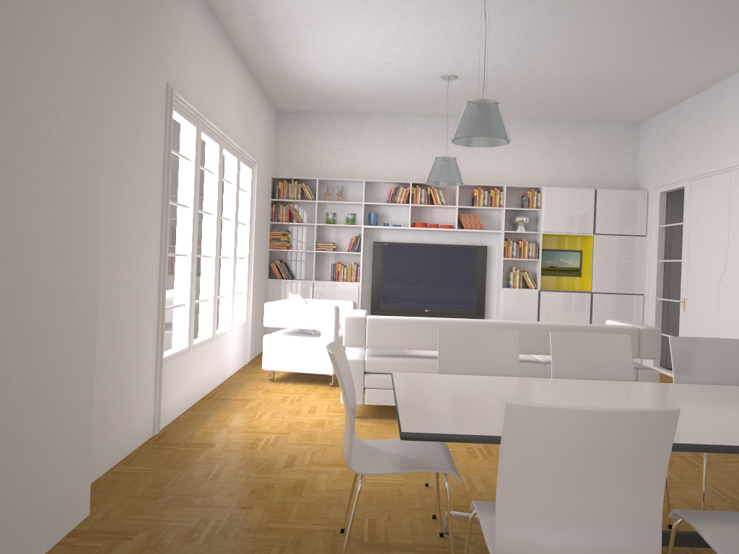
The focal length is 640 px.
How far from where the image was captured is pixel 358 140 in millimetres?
9480

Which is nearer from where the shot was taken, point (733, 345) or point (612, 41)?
point (733, 345)

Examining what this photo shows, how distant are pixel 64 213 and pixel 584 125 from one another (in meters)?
8.26

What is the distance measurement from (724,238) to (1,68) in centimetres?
707

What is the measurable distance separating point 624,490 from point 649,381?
3826 millimetres

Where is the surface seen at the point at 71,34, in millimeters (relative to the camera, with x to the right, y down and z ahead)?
(-1295, -996, 2776)

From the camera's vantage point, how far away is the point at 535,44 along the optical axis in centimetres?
627

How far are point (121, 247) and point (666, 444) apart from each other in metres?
3.19

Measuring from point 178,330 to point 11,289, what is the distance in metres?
2.88

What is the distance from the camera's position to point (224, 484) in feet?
11.9

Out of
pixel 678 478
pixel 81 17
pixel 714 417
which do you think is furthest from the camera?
pixel 678 478

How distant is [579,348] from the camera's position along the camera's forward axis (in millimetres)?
3770

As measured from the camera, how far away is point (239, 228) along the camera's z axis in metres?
7.43

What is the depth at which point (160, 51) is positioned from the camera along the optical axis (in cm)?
442

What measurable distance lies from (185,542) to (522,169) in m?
7.72

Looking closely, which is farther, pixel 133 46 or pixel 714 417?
pixel 133 46

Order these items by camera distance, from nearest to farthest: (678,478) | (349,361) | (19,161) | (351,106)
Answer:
(19,161) < (678,478) < (349,361) < (351,106)

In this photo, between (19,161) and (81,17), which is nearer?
(19,161)

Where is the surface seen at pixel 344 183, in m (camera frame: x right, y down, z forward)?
(-0.37, -1.18, 9.40)

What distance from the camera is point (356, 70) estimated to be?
7335mm

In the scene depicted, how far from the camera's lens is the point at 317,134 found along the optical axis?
9489 mm

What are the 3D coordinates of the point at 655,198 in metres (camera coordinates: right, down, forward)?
(3.93, -0.89, 8.80)

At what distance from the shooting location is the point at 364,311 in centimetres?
578
